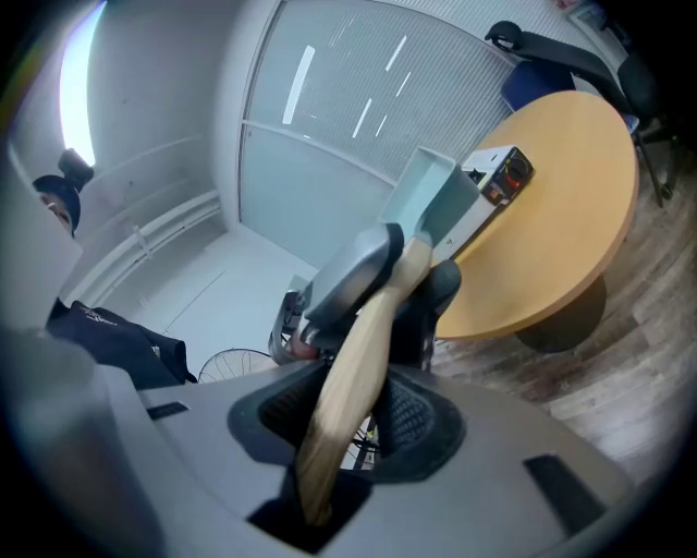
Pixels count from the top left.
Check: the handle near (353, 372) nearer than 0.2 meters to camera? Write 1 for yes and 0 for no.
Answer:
1
